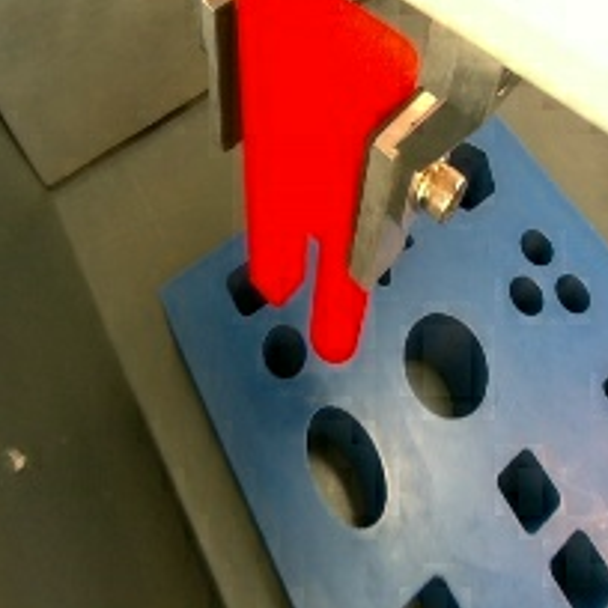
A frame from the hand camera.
whats closer to the camera the spot at pixel (x=174, y=230) or the spot at pixel (x=469, y=335)
Answer in a sentence. The spot at pixel (x=469, y=335) is the nearer one.
which of the spot at pixel (x=272, y=546) and the spot at pixel (x=385, y=162) does the camera see from farther away
Answer in a sentence. My answer is the spot at pixel (x=272, y=546).
What is the Euclidean distance between the spot at pixel (x=272, y=546) and the spot at pixel (x=222, y=332) (inches)? Tell me briefly. Best guess: 3.2 inches.
For the log: distance between the spot at pixel (x=156, y=427) and the spot at pixel (x=171, y=320) (inches)? Answer in a sentence. I get 2.3 inches.
distance from camera to the spot at pixel (x=222, y=332) (inches)? Tell me briefly. Somewhere near 9.4 inches.
Tell me the distance from the viewpoint to the spot at pixel (x=156, y=427). Give it in inches. Answer in a sentence. It's 10.5 inches away.
distance camera the spot at pixel (x=171, y=320)
Give it in inches. Tell me briefly. Looks like 9.4 inches.
